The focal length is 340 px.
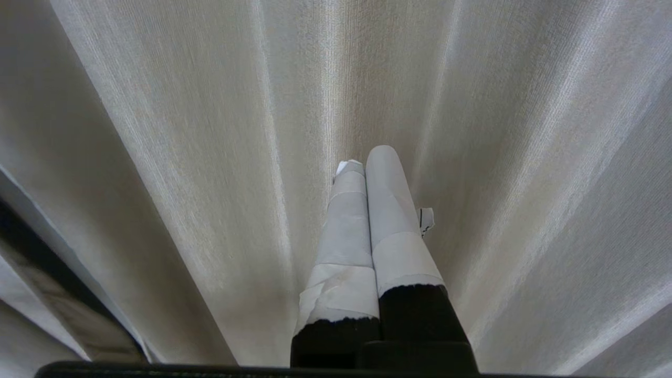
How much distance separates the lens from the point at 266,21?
0.486 ft

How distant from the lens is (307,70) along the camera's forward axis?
153mm

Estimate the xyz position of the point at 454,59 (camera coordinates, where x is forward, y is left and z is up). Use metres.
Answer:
(0.150, -0.052, 0.058)

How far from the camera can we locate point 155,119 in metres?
0.175

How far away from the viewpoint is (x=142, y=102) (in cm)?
17.0

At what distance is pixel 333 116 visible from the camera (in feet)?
0.535

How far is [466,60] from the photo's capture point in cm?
15.0

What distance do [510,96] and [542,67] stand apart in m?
0.016

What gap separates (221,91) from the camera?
6.58 inches

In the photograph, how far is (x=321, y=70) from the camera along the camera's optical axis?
0.498ft

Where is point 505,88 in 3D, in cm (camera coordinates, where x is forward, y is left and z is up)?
(15.1, -7.4, 4.5)

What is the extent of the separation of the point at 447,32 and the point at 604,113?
80 mm

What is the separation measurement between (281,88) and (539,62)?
0.377 feet

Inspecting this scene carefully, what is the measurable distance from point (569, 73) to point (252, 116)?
5.73 inches
